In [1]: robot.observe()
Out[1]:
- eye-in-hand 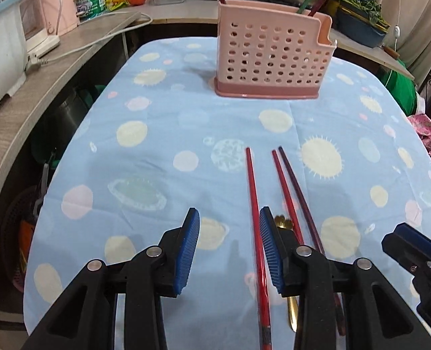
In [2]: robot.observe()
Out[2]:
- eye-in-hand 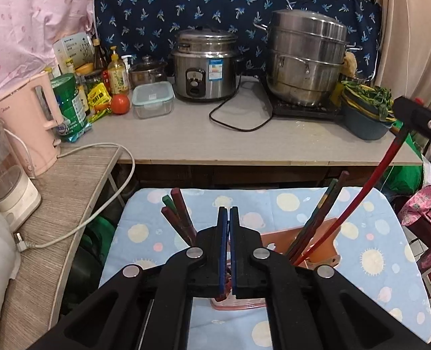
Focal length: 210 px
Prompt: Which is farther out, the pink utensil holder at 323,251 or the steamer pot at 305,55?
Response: The steamer pot is the farther one.

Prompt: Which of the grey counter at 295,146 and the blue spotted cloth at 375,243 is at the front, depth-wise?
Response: Should be the blue spotted cloth.

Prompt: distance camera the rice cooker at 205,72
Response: Estimated at 63.3 centimeters.

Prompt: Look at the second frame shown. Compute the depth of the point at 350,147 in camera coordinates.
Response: It's about 55.2 centimeters away.

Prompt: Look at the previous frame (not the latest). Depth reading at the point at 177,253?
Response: 8.2 centimeters.

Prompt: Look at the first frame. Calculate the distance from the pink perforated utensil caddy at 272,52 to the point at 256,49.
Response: Estimated: 2.5 centimeters.

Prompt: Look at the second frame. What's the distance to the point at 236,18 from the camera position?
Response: I'd say 71.3 centimeters.

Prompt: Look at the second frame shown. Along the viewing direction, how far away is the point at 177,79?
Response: 68.5 centimeters or so.

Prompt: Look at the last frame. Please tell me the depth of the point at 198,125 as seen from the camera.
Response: It's 62.2 centimeters away.

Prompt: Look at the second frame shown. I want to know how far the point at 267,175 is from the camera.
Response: I'd estimate 66.0 centimeters.

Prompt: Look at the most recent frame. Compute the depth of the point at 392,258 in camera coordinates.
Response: 30.2 centimeters.

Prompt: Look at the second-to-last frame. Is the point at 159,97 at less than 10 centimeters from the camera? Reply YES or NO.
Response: NO.

